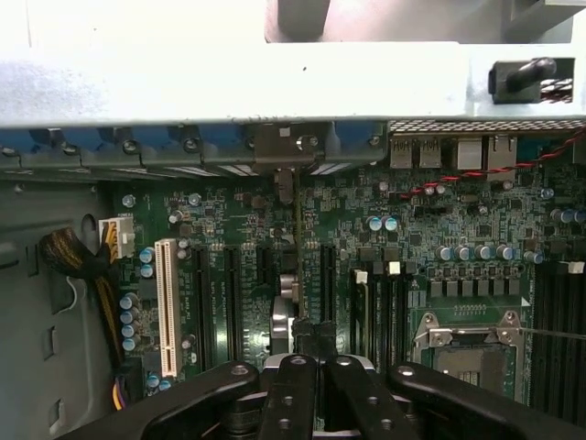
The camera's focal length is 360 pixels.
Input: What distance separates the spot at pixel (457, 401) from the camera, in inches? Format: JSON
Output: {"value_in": 3.4}
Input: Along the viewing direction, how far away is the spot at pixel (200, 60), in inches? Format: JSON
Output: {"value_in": 3.1}
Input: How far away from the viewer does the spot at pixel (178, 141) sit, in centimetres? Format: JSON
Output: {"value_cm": 11.5}
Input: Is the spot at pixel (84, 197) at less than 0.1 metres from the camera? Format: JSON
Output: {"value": false}
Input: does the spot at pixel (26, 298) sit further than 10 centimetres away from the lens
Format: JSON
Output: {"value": true}
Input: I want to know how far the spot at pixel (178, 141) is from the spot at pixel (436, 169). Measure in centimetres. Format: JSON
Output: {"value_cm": 17.0}
